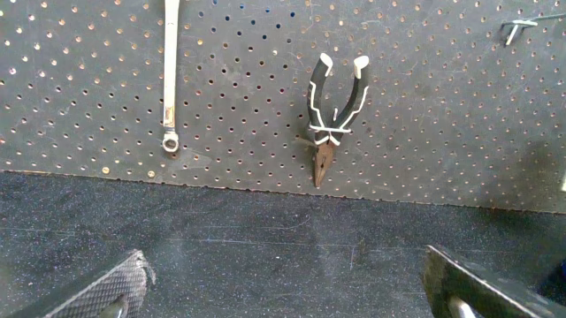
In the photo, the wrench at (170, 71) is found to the left of the gripper.
